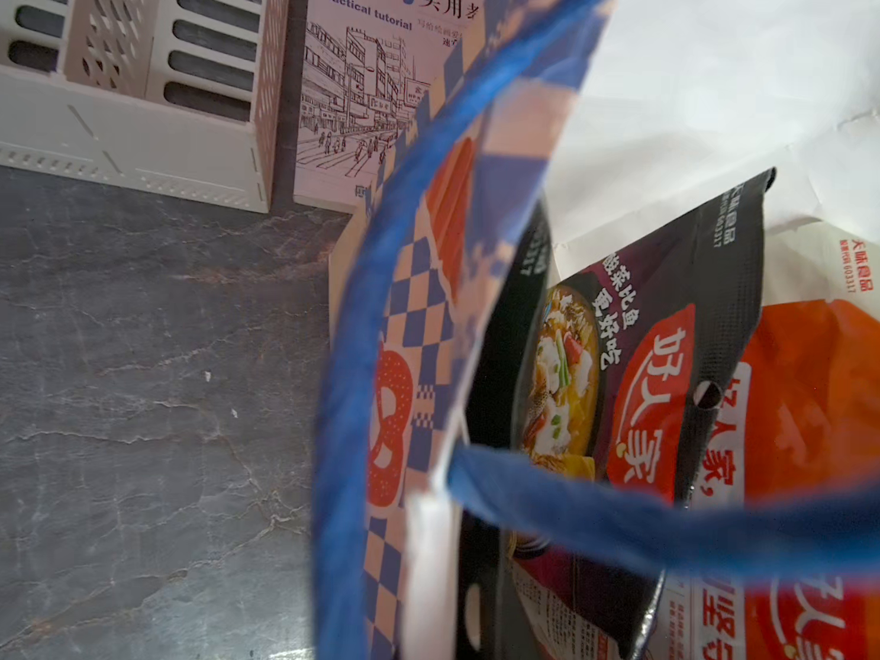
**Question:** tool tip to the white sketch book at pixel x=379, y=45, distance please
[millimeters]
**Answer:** The gap from the gripper tips to the white sketch book at pixel x=379, y=45 is around 385 mm.

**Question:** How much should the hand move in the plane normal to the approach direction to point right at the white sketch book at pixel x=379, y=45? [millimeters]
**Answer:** To line the gripper up with the white sketch book at pixel x=379, y=45 in its own frame, it should move 74 mm left and 152 mm up.

